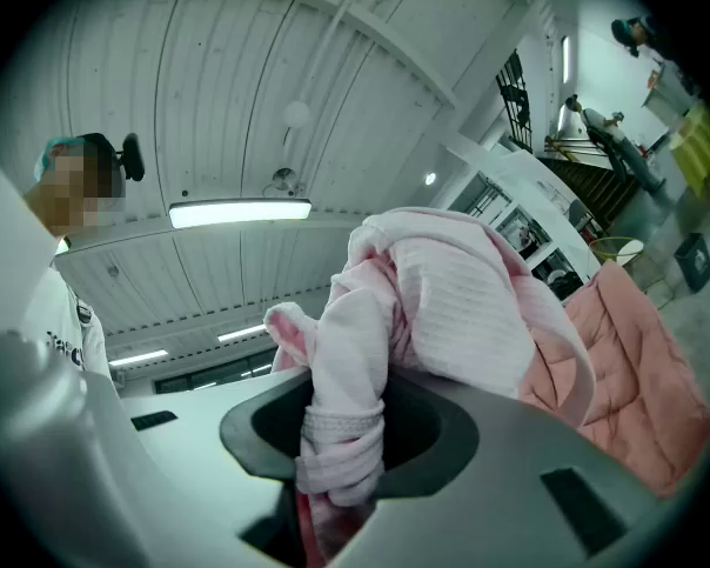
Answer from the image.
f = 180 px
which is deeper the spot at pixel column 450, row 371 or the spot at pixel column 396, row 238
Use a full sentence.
When the spot at pixel column 450, row 371 and the spot at pixel column 396, row 238 are compared by camera distance, the farther is the spot at pixel column 396, row 238.

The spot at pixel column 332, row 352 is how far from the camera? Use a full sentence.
In camera coordinates, the spot at pixel column 332, row 352 has a depth of 86 mm.

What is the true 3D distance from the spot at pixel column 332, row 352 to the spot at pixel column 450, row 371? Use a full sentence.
The distance separating the spot at pixel column 332, row 352 and the spot at pixel column 450, row 371 is roughly 62 mm.

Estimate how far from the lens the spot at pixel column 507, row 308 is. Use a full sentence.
Looking through the camera, the spot at pixel column 507, row 308 is about 86 mm away.

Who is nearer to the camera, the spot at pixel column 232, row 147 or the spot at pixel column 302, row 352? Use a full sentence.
When the spot at pixel column 232, row 147 and the spot at pixel column 302, row 352 are compared by distance to the camera, the closer is the spot at pixel column 302, row 352.

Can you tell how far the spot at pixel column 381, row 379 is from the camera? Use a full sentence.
In camera coordinates, the spot at pixel column 381, row 379 has a depth of 85 mm.

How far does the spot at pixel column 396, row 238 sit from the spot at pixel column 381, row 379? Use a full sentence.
Taking depth into account, the spot at pixel column 381, row 379 and the spot at pixel column 396, row 238 are 82 mm apart.

